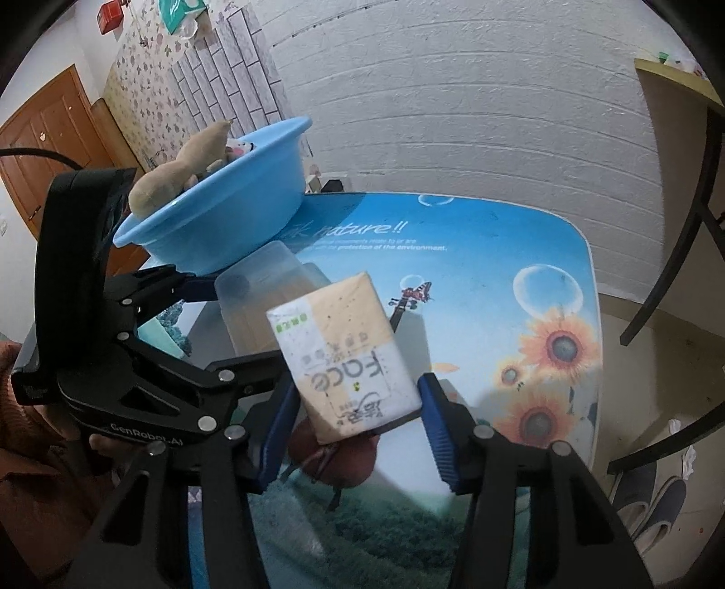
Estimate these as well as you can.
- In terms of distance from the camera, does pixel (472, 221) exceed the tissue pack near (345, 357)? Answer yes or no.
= yes
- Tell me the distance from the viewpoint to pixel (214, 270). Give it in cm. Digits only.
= 24.3
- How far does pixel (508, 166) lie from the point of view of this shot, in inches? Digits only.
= 20.5
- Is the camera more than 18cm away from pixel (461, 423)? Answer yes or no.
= no
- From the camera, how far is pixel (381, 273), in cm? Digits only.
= 19.3
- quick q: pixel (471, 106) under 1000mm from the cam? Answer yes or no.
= yes
